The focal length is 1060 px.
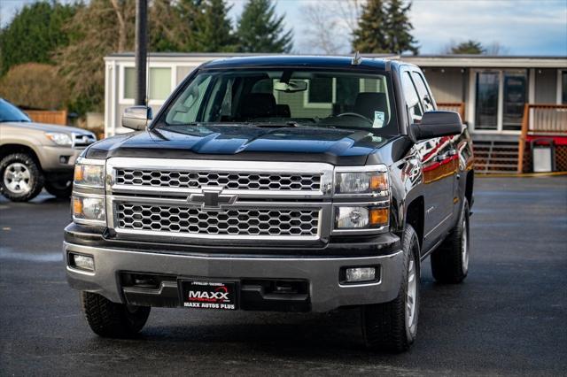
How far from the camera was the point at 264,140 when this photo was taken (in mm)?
6305

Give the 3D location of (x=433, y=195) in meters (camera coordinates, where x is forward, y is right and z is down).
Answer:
(7.95, 1.13, 0.05)

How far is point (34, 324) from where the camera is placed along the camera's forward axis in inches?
297

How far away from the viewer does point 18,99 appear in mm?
66938

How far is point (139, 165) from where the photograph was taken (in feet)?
20.3

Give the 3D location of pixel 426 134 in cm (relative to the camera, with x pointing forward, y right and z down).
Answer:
(730, 99, -38)

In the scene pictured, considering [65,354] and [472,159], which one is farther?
[472,159]

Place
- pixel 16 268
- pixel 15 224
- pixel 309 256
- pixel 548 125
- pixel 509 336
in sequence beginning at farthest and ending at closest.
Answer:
1. pixel 548 125
2. pixel 15 224
3. pixel 16 268
4. pixel 509 336
5. pixel 309 256

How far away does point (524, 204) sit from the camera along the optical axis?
19.3 m

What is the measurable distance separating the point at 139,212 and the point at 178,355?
0.97m

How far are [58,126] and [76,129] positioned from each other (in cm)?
39

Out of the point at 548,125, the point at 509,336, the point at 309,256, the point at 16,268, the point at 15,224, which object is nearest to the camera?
the point at 309,256

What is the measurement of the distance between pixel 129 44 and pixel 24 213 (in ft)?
151

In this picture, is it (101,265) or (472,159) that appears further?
(472,159)

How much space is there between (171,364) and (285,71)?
2597 millimetres

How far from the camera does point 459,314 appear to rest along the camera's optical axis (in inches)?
323

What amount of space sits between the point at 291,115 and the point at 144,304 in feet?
6.54

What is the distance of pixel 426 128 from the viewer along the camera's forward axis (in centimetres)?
730

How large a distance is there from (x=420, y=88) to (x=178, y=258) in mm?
3670

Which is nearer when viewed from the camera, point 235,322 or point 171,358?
point 171,358

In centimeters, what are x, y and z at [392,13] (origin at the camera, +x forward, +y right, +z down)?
(7669, 786, -1266)

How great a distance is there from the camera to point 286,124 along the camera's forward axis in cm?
723

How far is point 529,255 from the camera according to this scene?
39.3 feet
